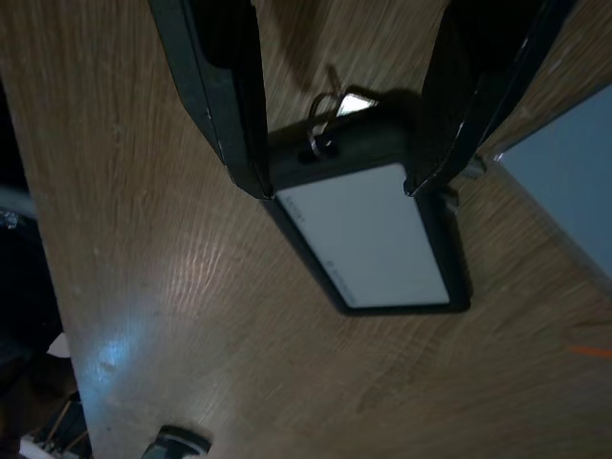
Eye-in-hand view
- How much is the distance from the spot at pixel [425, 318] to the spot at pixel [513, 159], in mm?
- 99 mm
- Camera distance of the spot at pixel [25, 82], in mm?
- 151 mm
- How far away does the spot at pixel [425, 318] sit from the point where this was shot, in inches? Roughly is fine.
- 8 in
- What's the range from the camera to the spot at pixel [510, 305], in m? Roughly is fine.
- 0.18 m
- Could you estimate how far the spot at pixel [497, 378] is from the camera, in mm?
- 221 mm
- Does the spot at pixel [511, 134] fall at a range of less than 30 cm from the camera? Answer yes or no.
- yes
